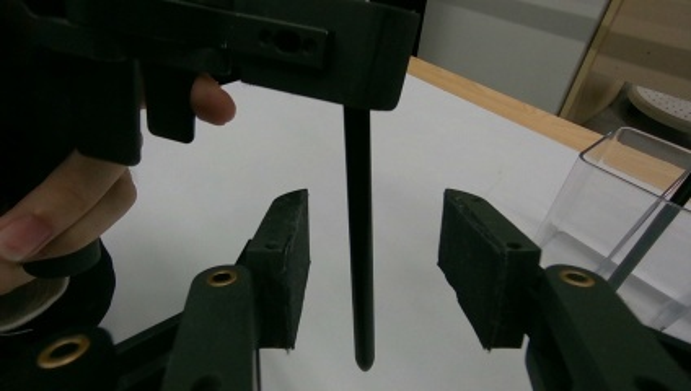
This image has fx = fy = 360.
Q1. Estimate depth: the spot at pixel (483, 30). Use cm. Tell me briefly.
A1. About 142.9 centimeters from the camera.

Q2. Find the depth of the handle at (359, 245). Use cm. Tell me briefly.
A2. Close to 8.9 centimeters.

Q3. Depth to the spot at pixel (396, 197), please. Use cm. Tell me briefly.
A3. Looks like 32.5 centimeters.

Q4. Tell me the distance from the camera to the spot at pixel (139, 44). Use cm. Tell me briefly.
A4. About 7.7 centimeters.

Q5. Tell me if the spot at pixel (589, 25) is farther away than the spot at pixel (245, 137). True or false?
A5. true

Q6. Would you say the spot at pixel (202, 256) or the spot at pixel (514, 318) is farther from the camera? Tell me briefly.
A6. It would be the spot at pixel (202, 256).

